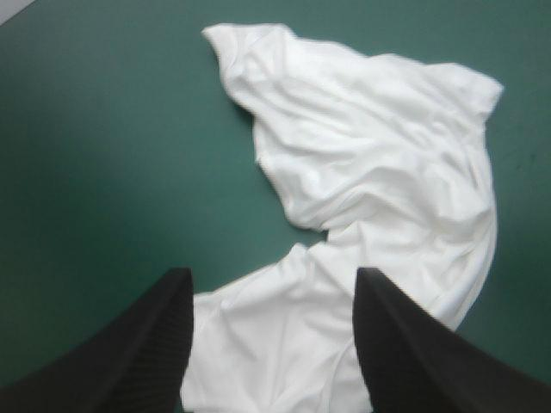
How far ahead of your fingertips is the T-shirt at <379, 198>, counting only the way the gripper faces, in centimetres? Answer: 27.8 centimetres.
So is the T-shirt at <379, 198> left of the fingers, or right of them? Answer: Right.
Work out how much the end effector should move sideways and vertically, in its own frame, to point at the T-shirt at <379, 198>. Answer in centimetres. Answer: Right: 10.4 centimetres, then down: 8.5 centimetres.
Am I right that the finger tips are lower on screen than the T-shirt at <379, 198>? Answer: Yes.
